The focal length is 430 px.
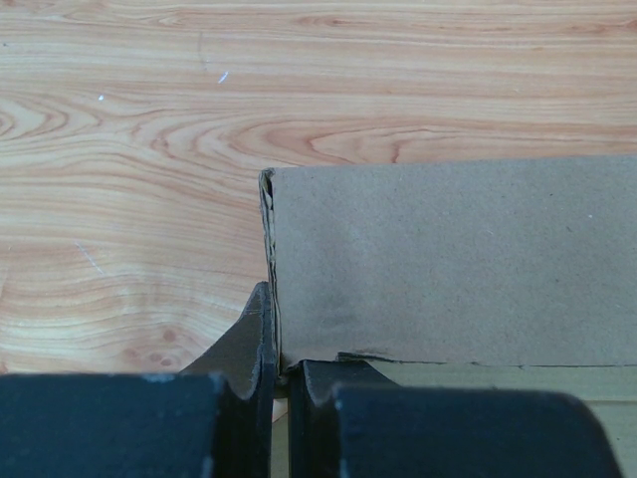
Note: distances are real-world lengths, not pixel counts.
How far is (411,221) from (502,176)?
0.102 ft

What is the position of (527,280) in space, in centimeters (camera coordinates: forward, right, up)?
(11.9, 5.6, -1.1)

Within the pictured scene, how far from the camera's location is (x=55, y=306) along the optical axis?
188mm

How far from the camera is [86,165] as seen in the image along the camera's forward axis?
0.671 feet

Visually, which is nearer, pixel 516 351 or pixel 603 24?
pixel 516 351

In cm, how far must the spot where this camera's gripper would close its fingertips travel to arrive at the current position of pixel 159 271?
7.3

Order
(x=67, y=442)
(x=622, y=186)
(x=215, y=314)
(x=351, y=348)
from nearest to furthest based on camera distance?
1. (x=67, y=442)
2. (x=351, y=348)
3. (x=622, y=186)
4. (x=215, y=314)

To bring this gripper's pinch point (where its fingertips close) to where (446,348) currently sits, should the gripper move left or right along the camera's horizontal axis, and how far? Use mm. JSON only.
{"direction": "right", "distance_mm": 45}

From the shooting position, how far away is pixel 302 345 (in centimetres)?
9.3

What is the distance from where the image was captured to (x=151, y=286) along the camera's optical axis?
0.622 feet

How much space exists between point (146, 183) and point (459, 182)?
0.473 feet

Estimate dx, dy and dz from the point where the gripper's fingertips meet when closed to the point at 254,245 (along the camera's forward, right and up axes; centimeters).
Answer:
(4.5, -1.7, 1.6)

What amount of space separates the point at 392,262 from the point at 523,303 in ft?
0.117

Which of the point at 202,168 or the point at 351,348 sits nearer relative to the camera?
the point at 351,348

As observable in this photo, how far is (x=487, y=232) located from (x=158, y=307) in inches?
5.44

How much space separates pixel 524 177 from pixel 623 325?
0.153 ft

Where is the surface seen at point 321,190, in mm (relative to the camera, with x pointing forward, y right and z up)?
(123, 1, 14)

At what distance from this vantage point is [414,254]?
11.9 centimetres

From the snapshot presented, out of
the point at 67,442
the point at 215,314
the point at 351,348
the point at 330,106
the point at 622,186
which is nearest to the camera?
the point at 67,442

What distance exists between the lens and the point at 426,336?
11.2 centimetres

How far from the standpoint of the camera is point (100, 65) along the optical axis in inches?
8.59

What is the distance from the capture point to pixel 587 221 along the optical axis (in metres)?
0.126

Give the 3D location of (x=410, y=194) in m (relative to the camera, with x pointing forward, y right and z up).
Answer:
(0.125, 0.026, 0.013)

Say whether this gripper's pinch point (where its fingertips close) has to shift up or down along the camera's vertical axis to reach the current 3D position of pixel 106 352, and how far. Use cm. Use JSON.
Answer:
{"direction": "down", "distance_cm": 3.1}

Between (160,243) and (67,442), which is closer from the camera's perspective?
(67,442)

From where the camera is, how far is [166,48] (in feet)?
0.721

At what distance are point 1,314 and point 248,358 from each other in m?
0.169
